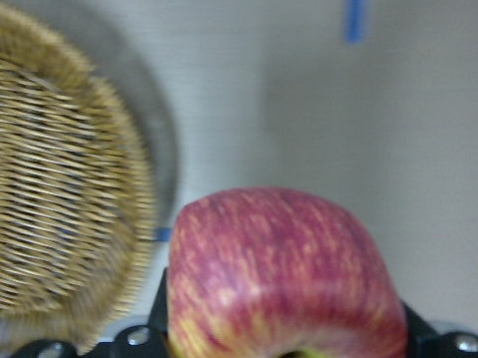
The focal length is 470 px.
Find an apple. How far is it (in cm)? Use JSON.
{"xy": [280, 291], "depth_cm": 10.7}
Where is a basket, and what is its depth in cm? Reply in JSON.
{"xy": [28, 250], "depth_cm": 32.9}
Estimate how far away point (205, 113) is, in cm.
29.7
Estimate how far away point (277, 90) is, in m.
0.29
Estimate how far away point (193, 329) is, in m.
0.11
